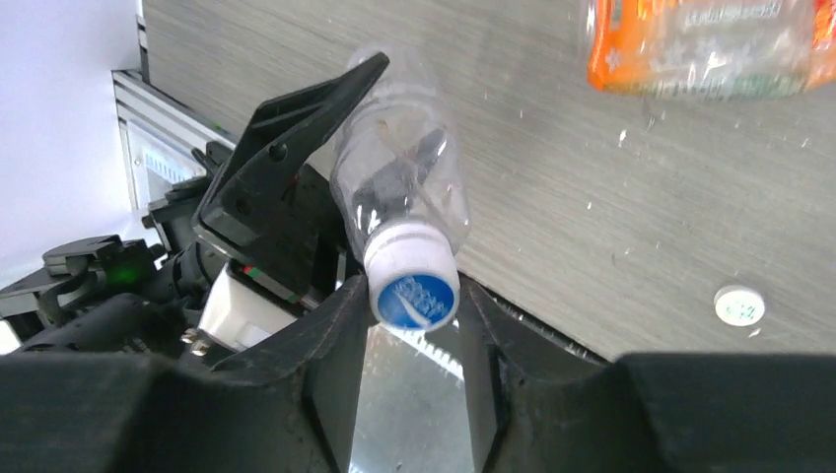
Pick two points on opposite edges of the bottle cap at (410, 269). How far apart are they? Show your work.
Physical size ~ 3.9 cm
Edge pixels: (403, 222), (420, 329)
Size in the image = sqrt((420 - 403)**2 + (329 - 222)**2) = 108 px
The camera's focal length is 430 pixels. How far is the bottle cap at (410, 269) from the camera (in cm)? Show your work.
Distance from the camera = focal length * physical size / size in the image = 430 * 3.9 / 108 = 15.5 cm
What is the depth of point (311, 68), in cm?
44.2
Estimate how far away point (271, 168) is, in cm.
19.0
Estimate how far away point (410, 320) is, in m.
0.145
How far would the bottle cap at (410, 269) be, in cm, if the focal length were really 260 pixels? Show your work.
Distance from the camera = focal length * physical size / size in the image = 260 * 3.9 / 108 = 9.4 cm
